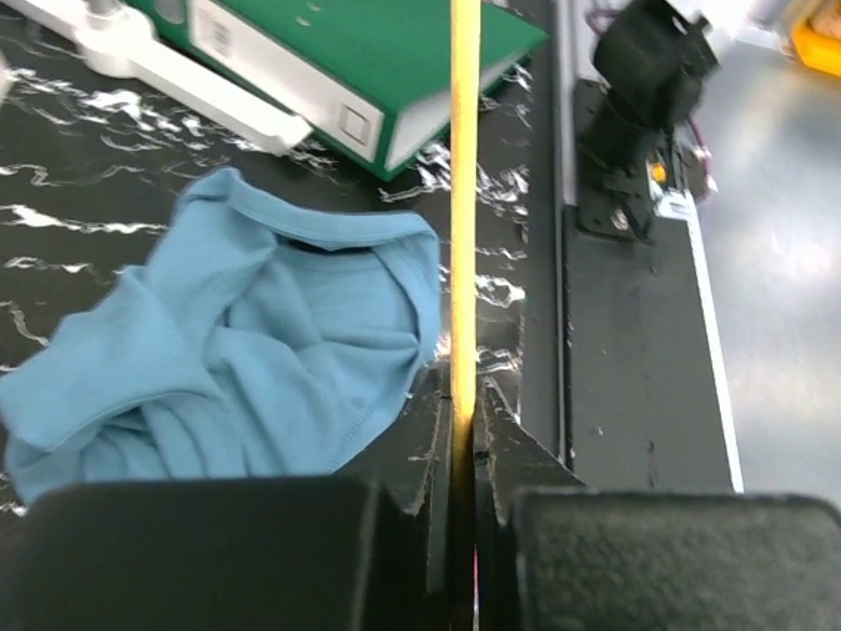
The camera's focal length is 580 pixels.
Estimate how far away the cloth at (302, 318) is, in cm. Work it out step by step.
Physical size: about 23.3 cm
Opposite edges: (51, 343), (438, 305)
Size in the image = sqrt((438 - 51)^2 + (343 - 305)^2) = 389 px
Depth = focal length * physical size / size in the image = 580 * 23.3 / 389 = 34.7 cm
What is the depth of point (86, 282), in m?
0.383
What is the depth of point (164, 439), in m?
0.308
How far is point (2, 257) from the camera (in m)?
0.380
